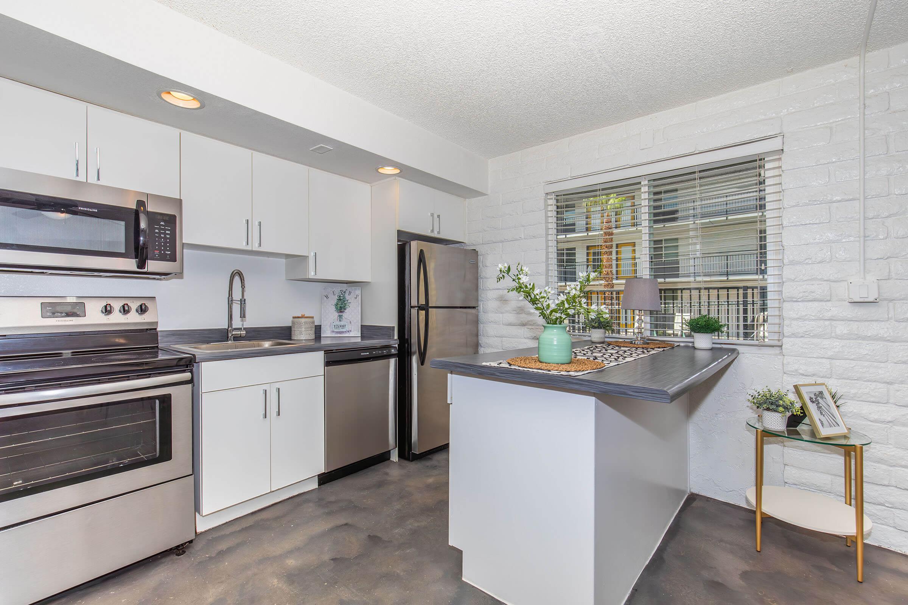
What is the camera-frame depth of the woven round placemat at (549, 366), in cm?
164.0
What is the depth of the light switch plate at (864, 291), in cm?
210.2
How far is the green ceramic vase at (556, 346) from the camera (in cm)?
166.2
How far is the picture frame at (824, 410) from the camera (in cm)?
197.5
